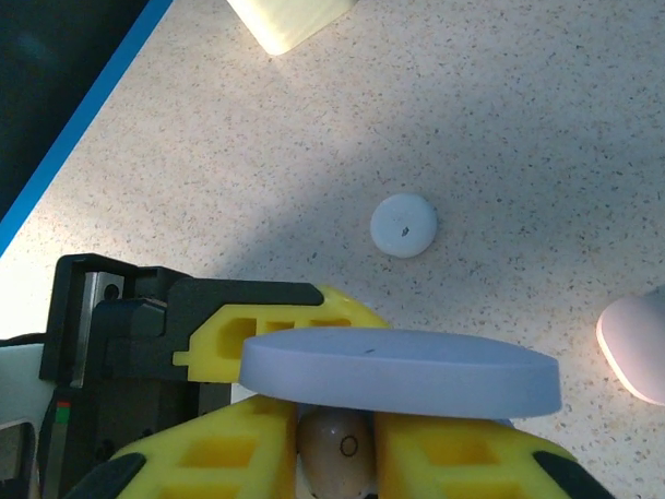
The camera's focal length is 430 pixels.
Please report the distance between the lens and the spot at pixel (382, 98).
Approx. 38.0 centimeters.
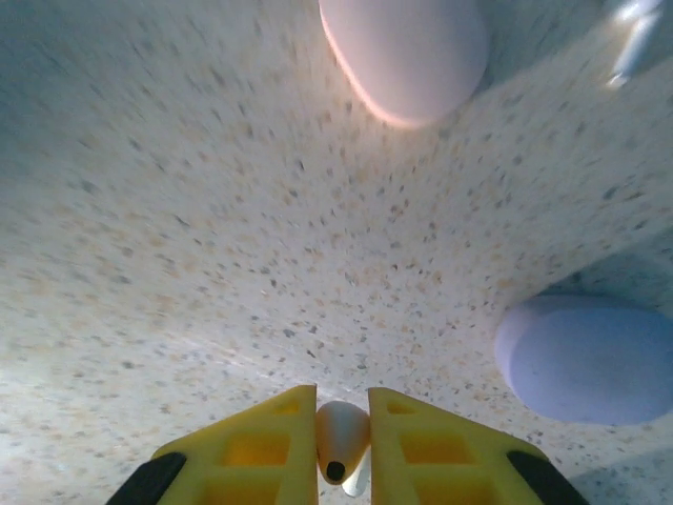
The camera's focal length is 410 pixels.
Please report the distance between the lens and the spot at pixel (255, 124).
Approx. 15.1 centimeters.
